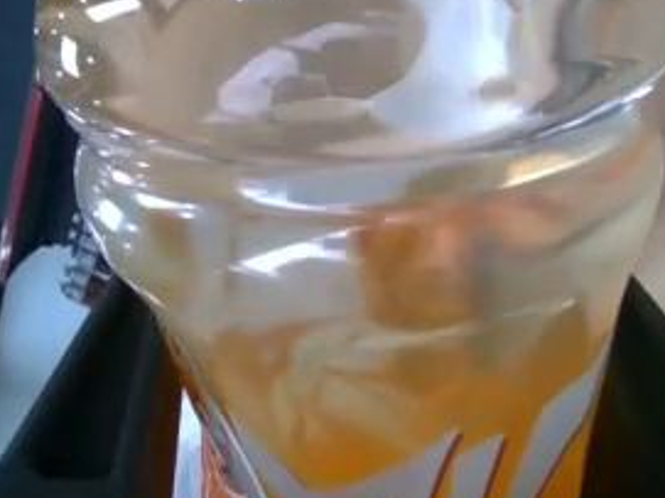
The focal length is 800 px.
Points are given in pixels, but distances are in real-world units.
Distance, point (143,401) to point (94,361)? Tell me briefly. 0.4 inches or so.
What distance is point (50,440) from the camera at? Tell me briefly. Approximately 3.3 inches.
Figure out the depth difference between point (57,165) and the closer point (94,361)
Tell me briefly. Depth difference is 85.9 inches.
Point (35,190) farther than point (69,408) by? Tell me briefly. By about 87.1 inches.
